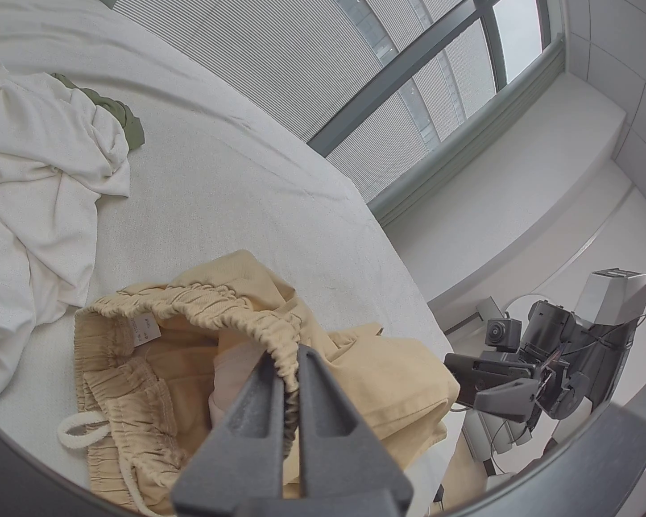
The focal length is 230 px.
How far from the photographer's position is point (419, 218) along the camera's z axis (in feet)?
6.58

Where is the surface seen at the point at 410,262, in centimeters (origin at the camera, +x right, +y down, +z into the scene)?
(77.1, 4.4, 201.0)

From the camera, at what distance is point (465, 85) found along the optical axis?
4.204 ft

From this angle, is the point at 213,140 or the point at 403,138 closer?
the point at 213,140

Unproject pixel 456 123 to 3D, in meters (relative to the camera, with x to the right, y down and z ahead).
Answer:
(1.094, -1.015, 1.533)

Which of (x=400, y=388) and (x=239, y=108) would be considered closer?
(x=400, y=388)

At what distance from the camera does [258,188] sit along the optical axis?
42.9cm

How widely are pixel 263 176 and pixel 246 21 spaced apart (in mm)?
925

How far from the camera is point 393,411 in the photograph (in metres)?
0.12

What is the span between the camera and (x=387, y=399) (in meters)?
0.13

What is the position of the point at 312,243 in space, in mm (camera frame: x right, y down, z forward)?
(-21, -32, 481)

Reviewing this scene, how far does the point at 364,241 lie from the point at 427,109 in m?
1.25

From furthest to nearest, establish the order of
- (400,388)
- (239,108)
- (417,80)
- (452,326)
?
(452,326) → (417,80) → (239,108) → (400,388)

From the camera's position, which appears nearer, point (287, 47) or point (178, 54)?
point (178, 54)

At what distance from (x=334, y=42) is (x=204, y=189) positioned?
1228 mm

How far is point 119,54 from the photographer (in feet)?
0.84

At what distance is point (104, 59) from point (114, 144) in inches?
12.94

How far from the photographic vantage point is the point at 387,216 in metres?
1.95

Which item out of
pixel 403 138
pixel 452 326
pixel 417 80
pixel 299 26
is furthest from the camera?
pixel 452 326

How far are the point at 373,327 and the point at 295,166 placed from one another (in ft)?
1.86

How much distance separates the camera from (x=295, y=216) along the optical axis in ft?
1.60

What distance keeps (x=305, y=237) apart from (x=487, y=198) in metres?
1.93

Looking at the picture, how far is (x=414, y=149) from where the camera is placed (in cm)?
161.1
